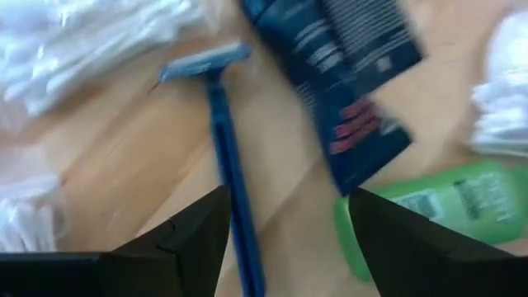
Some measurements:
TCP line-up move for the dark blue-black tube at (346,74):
right by 0.9 inches; up by 1.9 inches
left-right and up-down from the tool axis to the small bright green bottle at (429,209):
right by 2.3 inches; down by 0.3 inches
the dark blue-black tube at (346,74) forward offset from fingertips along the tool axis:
0.6 inches
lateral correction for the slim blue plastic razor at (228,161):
left by 1.0 inches
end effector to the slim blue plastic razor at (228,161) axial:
0.5 inches
